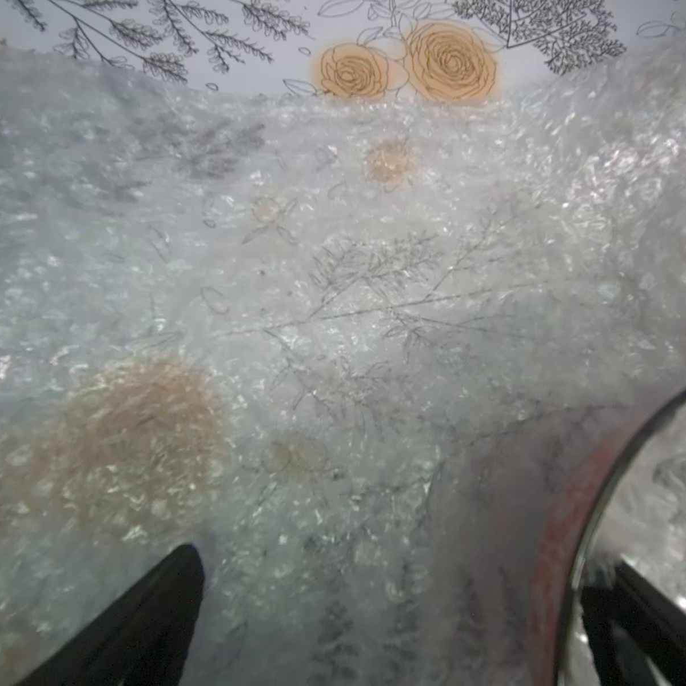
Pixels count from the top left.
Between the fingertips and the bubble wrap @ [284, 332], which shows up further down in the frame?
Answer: the fingertips
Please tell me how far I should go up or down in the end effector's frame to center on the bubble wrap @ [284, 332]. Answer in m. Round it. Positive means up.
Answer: 0.04
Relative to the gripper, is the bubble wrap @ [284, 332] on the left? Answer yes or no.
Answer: yes
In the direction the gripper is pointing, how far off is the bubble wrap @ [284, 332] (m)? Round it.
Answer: 0.05
